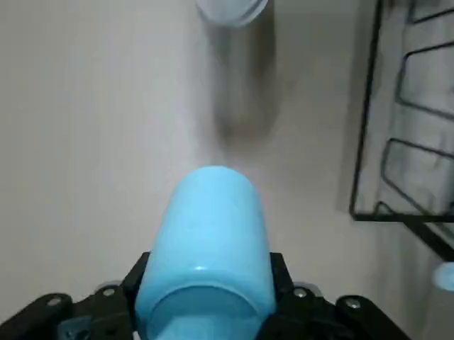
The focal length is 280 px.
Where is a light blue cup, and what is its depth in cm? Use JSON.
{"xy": [207, 288], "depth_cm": 9.9}
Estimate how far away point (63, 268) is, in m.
0.367
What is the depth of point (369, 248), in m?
0.332
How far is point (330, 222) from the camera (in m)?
0.324
